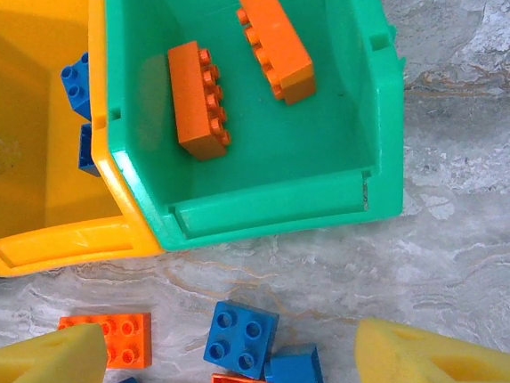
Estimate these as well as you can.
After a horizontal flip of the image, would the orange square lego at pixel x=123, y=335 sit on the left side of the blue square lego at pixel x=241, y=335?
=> no
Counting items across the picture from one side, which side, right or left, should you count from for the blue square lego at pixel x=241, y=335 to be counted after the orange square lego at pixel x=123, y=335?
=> left
